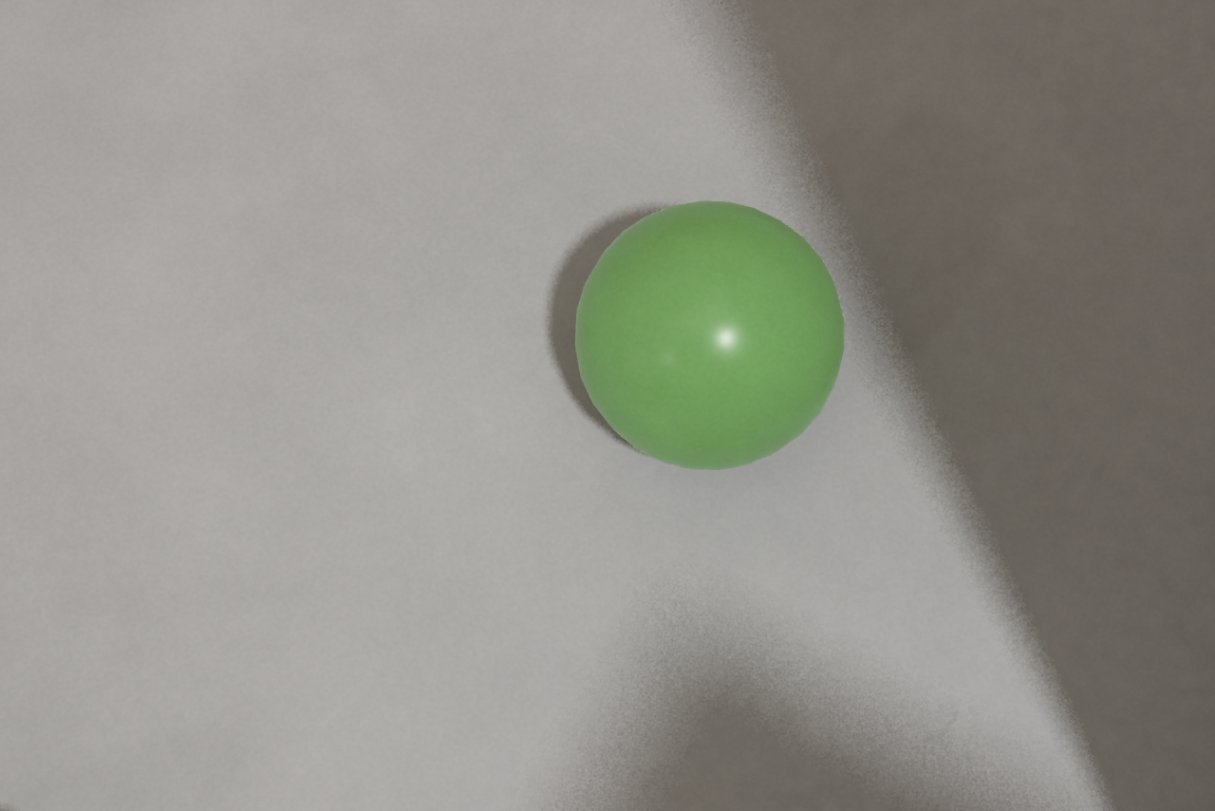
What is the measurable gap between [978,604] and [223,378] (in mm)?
123

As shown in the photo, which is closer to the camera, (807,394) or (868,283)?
(807,394)

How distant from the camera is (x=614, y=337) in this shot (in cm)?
24.3

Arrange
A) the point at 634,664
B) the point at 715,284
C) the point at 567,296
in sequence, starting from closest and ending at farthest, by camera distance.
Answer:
the point at 715,284 < the point at 634,664 < the point at 567,296

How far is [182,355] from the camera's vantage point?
277 mm

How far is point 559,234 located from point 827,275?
54mm

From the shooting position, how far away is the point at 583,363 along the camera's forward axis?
0.826ft

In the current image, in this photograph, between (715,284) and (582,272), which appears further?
(582,272)

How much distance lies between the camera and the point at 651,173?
289 millimetres

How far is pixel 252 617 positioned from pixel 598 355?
6.7 centimetres

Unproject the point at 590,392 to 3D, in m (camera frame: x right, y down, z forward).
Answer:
(-0.002, -0.002, 0.254)

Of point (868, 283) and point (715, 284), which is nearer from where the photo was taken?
point (715, 284)

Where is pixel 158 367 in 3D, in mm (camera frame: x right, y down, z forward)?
(-72, -6, 277)

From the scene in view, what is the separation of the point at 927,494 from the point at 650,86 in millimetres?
84

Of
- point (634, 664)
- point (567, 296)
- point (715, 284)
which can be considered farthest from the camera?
point (567, 296)

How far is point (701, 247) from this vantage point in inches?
9.50

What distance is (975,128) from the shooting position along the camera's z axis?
11.53 inches

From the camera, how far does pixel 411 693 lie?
10.17 inches

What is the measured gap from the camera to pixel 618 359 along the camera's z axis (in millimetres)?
243

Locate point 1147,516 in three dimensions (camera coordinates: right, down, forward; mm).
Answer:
(84, 17, 269)

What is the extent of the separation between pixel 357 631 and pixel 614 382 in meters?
0.06

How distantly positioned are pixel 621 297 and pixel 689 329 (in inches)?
0.46

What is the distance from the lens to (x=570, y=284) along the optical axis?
11.11 inches
